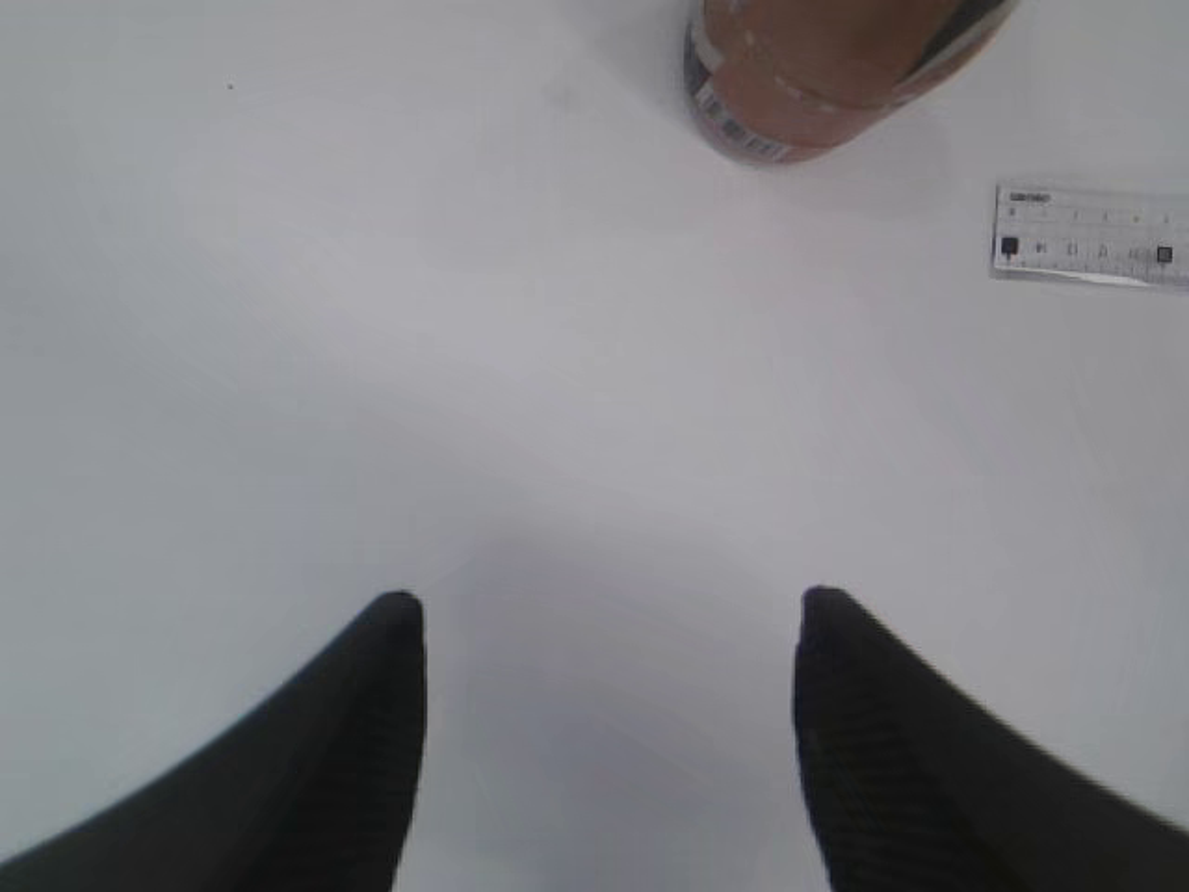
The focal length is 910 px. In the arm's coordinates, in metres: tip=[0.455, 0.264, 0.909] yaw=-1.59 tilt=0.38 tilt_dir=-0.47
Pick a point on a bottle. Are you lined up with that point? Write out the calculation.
Bottle: at (790, 78)
Where the gripper would land: (518, 510)
Gap right in the picture ~ 0.055 m
Gap up in the picture ~ 0.106 m
Picture right, in the arm's axes = (cos(yaw), sin(yaw)) = (cos(-1.59), sin(-1.59)) = (-0.019, -1.000)
Picture up, in the arm's axes = (-sin(yaw), cos(yaw)) = (1.000, -0.019)
Move = gap right * picture right + gap up * picture up = 0.055 * (-0.019, -1.000) + 0.106 * (1.000, -0.019) = (0.105, -0.057) m
Target = tip + move = (0.455, 0.264) + (0.105, -0.057) = (0.560, 0.207) m
Distance to move = sqrt(0.105**2 + (-0.057)**2) = 0.119 m
Lined up (within 0.02 m)? 0.119 >= 0.02, so no
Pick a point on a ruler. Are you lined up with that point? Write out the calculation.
Ruler: at (1067, 233)
Where the gripper would land: (518, 510)
Gap right in the picture ~ 0.170 m
Gap up in the picture ~ 0.085 m
Picture right, in the arm's axes = (cos(yaw), sin(yaw)) = (cos(-1.59), sin(-1.59)) = (-0.019, -1.000)
Picture up, in the arm's axes = (-sin(yaw), cos(yaw)) = (1.000, -0.019)
Move = gap right * picture right + gap up * picture up = 0.170 * (-0.019, -1.000) + 0.085 * (1.000, -0.019) = (0.082, -0.172) m
Target = tip + move = (0.455, 0.264) + (0.082, -0.172) = (0.537, 0.092) m
Distance to move = sqrt(0.082**2 + (-0.172)**2) = 0.191 m
Lined up (within 0.02 m)? 0.191 >= 0.02, so no
